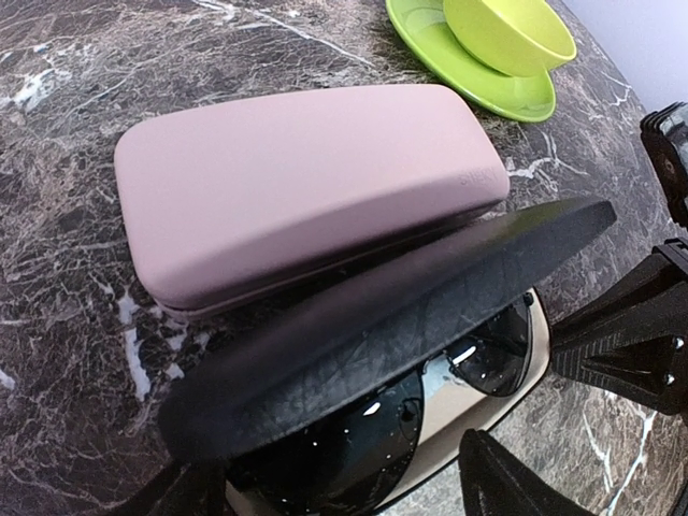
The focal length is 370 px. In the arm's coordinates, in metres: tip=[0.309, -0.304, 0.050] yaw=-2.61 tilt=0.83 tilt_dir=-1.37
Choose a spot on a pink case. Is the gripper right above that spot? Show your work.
Pink case: pixel (249, 196)
Spot straight below the gripper: (341, 453)
Error right in the image ≈ -0.028 m
Error up in the image ≈ 0.078 m
Image right, in the arm's axes = (cos(yaw), sin(yaw)) = (cos(-2.61), sin(-2.61)) = (-0.862, -0.507)
Image up, in the arm's axes = (-sin(yaw), cos(yaw)) = (0.507, -0.862)
Move = error right · image right + error up · image up = -0.028 · (-0.862, -0.507) + 0.078 · (0.507, -0.862) = (0.064, -0.053) m
Target = tip + move = (0.309, -0.304) + (0.064, -0.053) = (0.373, -0.357) m
Length of the move = √(0.064² + (-0.053)²) = 0.083 m
Lined up (within 0.02 m)? 0.083 ≥ 0.02, so no
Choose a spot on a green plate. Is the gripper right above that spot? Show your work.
Green plate: pixel (527, 99)
Spot straight below the gripper: (341, 453)
Error right in the image ≈ 0.159 m
Error up in the image ≈ 0.208 m
Image right, in the arm's axes = (cos(yaw), sin(yaw)) = (cos(-2.61), sin(-2.61)) = (-0.862, -0.507)
Image up, in the arm's axes = (-sin(yaw), cos(yaw)) = (0.507, -0.862)
Move = error right · image right + error up · image up = 0.159 · (-0.862, -0.507) + 0.208 · (0.507, -0.862) = (-0.032, -0.260) m
Target = tip + move = (0.309, -0.304) + (-0.032, -0.260) = (0.277, -0.564) m
Length of the move = √((-0.032)² + (-0.260)²) = 0.262 m
Lined up (within 0.02 m)? 0.262 ≥ 0.02, so no
